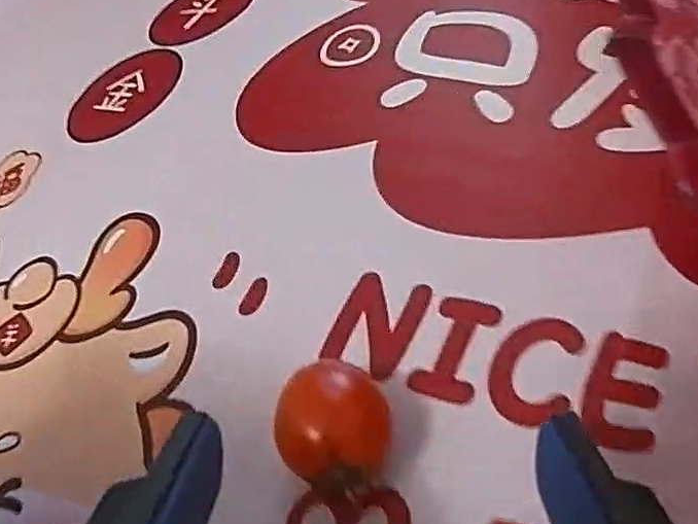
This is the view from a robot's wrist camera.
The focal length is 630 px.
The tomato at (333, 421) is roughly 0.027 m across.
